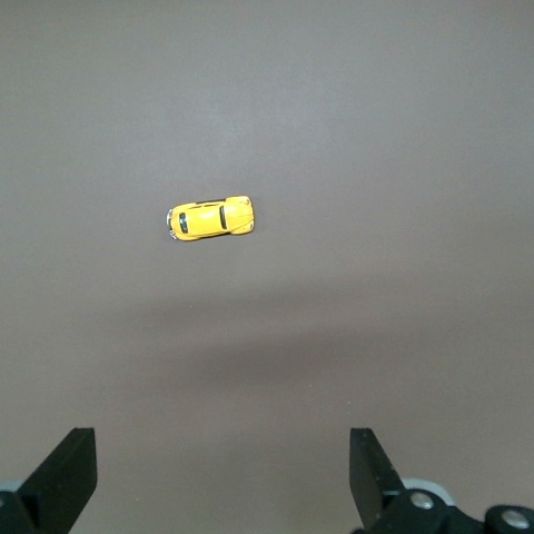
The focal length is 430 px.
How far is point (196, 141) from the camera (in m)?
0.55
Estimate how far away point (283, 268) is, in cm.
57.8
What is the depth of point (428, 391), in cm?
61.0
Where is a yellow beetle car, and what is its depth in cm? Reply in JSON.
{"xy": [193, 221], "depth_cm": 54.1}
